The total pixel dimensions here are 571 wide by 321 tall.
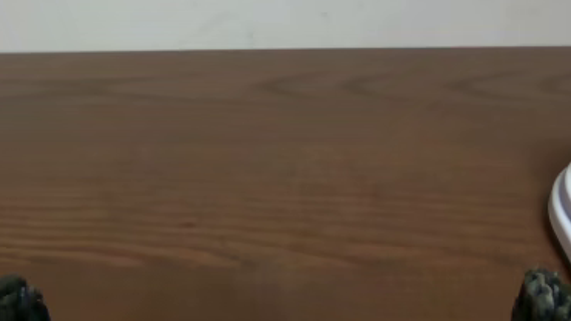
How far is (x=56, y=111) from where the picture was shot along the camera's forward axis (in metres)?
0.468

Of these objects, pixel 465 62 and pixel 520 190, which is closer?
pixel 520 190

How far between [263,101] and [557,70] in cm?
30.6

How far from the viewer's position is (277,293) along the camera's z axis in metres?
0.293

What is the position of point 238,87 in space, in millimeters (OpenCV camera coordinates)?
(-47, -74, 497)

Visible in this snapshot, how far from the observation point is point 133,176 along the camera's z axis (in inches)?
15.08

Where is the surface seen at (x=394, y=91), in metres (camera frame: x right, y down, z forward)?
(0.104, -0.067, 0.481)

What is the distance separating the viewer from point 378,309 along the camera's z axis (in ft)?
0.927

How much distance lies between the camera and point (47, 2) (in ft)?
1.949

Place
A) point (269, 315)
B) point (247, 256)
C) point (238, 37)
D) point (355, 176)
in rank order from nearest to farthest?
point (269, 315) → point (247, 256) → point (355, 176) → point (238, 37)

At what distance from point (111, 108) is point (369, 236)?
0.908 ft

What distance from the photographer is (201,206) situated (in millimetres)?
355

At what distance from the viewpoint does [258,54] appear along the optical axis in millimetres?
561

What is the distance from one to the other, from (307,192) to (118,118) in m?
0.201

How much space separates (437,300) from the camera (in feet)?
0.940

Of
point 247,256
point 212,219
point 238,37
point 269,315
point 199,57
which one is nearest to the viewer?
point 269,315

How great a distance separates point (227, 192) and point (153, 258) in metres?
0.075

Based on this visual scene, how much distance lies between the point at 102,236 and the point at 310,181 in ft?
0.491

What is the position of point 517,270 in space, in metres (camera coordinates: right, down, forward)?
(0.137, 0.065, 0.301)

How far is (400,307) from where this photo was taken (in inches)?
11.15

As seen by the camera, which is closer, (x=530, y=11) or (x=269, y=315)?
(x=269, y=315)

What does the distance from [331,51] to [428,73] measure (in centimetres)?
11.3

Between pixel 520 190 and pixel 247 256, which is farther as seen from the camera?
pixel 520 190
